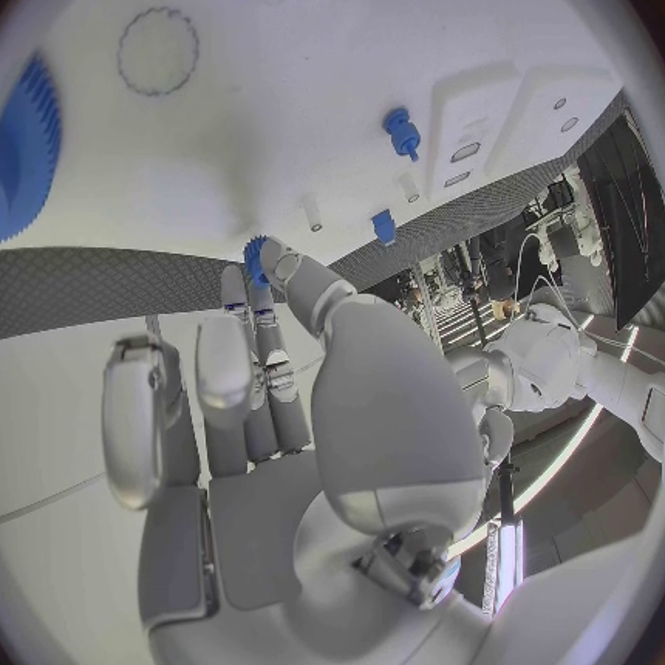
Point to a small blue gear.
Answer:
(255,259)

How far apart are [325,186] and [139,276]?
5.68 inches

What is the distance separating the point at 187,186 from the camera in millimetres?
73

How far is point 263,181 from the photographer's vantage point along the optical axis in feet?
0.32

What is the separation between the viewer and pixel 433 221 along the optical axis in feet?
0.92

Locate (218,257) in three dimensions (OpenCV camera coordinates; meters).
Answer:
(-0.087, -0.047, 0.142)

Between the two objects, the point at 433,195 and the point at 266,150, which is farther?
the point at 433,195

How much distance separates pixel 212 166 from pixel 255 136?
22 mm

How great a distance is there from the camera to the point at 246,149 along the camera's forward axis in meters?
0.07

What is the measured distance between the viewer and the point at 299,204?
0.13 meters

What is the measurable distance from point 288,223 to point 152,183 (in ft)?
0.32

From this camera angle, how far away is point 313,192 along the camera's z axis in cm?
12.4

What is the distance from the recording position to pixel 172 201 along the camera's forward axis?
0.248 feet

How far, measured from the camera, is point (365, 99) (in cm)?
7.1

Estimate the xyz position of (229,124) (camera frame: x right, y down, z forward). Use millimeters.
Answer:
(-38, -65, 59)

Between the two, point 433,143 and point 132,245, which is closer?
point 132,245

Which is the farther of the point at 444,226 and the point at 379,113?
the point at 444,226

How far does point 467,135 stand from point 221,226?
0.537 feet
